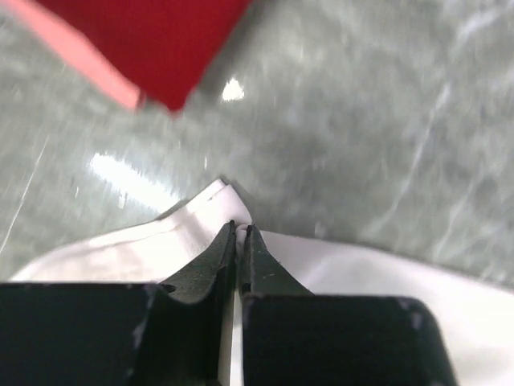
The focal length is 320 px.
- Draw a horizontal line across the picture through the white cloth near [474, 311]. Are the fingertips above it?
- yes
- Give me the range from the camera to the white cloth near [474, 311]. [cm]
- ~17 cm
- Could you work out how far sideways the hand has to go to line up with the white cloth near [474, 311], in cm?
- right by 13 cm
